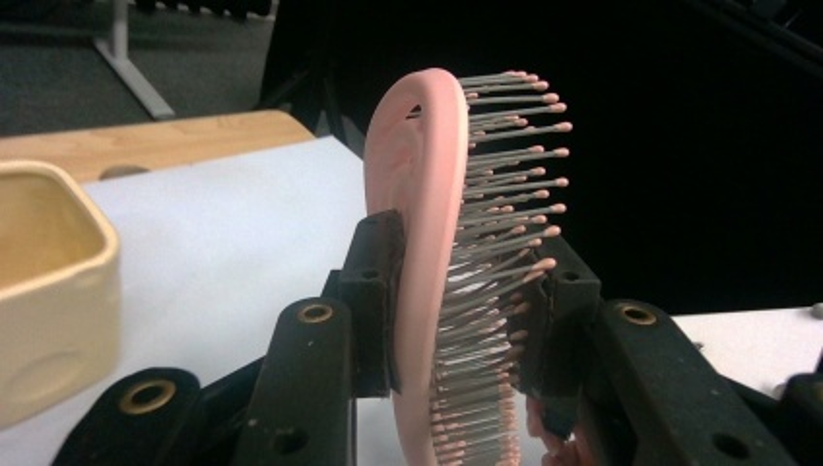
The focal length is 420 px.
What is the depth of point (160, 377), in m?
0.060
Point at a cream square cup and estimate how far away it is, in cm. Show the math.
Pixel: (59, 235)
Edges: (60, 169), (60, 400)
Size in the image = 400 - 169 = 231 px
True size ≈ 12.5 cm
Distance = focal length · true size / size in the image = 420 · 12.5 / 231 = 22.7 cm
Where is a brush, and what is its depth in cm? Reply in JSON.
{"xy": [443, 175], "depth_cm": 7.6}
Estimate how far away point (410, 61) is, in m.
1.247
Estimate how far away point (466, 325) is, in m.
0.087
